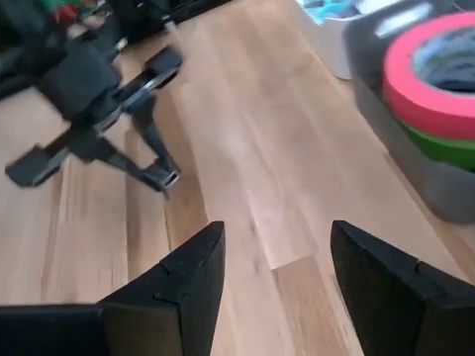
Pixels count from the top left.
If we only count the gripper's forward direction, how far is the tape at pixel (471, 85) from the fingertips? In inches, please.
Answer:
8.0 inches
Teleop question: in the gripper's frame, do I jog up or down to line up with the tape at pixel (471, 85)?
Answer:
up
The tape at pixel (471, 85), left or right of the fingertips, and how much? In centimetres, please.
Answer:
right: 18.8 centimetres
